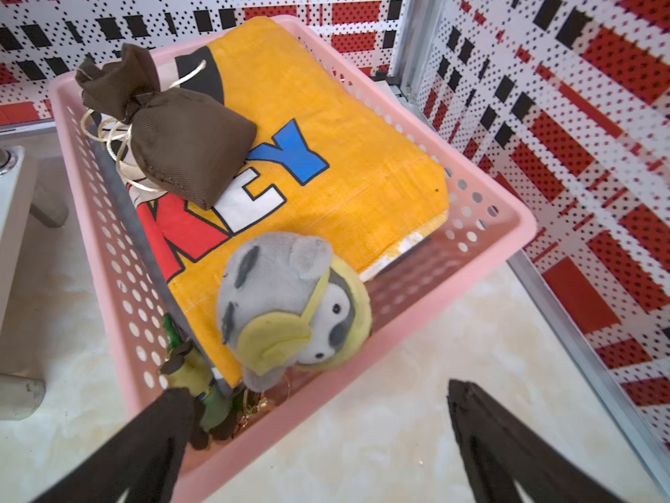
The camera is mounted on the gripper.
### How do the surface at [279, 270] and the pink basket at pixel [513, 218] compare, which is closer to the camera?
the surface at [279, 270]

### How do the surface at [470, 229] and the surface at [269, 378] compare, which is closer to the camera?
the surface at [269, 378]

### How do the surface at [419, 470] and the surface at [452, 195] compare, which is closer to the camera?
the surface at [419, 470]

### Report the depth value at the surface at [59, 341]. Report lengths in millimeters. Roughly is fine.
211 mm

